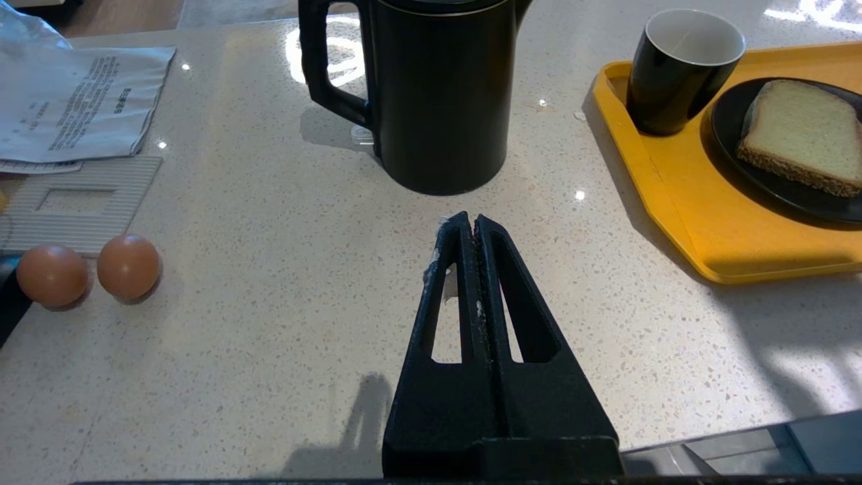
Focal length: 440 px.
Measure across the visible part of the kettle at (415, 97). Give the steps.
Physical size ≈ 17.7 cm
Edge pixels: (311, 97), (510, 97)
Size in pixels = 510 − 311 = 199 px
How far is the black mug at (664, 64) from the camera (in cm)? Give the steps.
Physical size ≈ 8.6 cm
Edge pixels: (637, 47), (714, 94)
Size in pixels = √((714 − 637)² + (94 − 47)²) = 90 px
Distance = focal length × physical size ÷ size in pixels = 440 × 8.6 ÷ 90 = 42.0 cm
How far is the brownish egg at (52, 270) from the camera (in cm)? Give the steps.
Physical size ≈ 5.1 cm
Edge pixels: (52, 244), (52, 306)
Size in pixels = 306 − 244 = 62 px
Distance = focal length × physical size ÷ size in pixels = 440 × 5.1 ÷ 62 = 36.2 cm
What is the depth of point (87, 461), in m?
0.302
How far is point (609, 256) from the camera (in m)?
0.386
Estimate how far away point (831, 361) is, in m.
0.332
